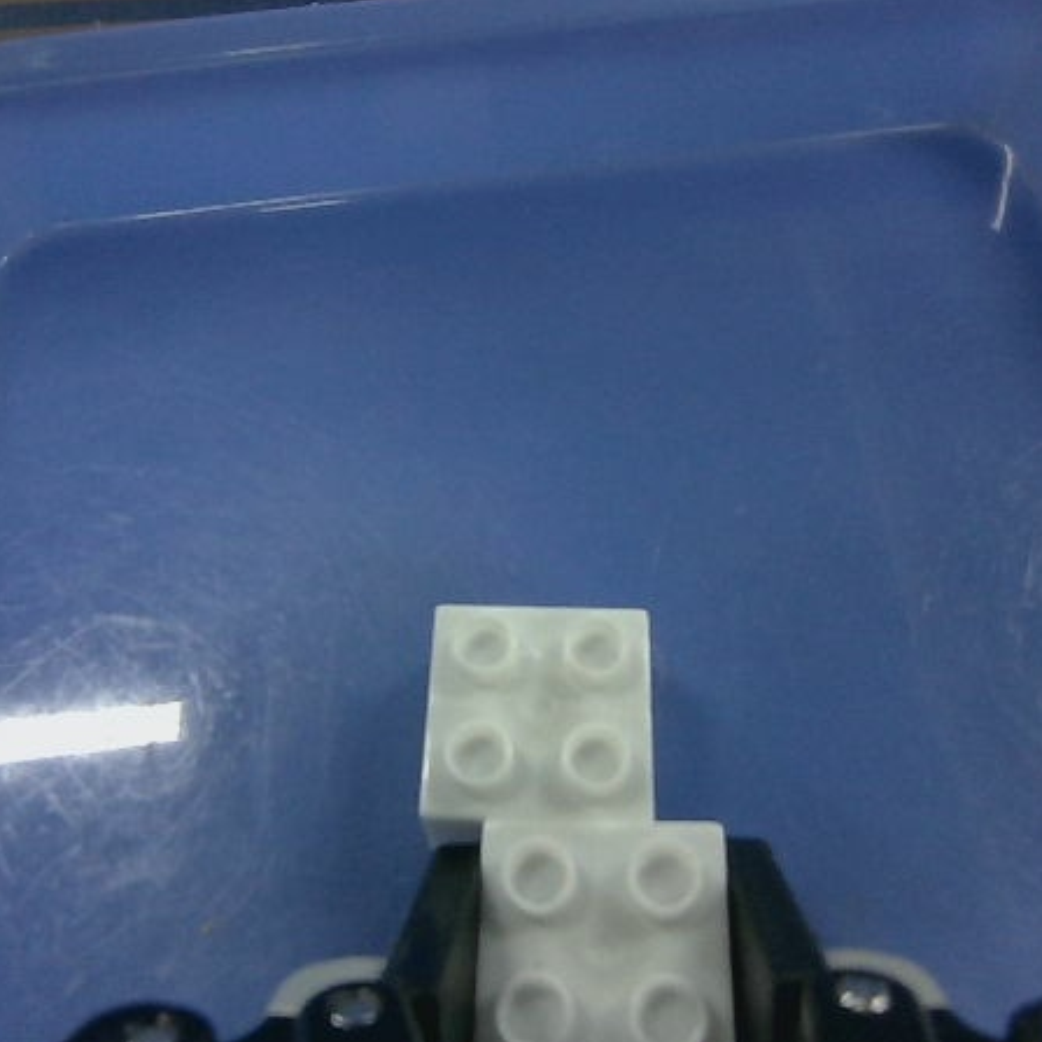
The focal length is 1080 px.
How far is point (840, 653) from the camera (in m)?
0.178
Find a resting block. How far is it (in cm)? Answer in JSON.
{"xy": [539, 714], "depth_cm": 15.2}
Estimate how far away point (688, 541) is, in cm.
18.9
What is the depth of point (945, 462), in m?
0.196
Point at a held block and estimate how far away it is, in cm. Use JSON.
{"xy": [604, 949], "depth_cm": 13.3}
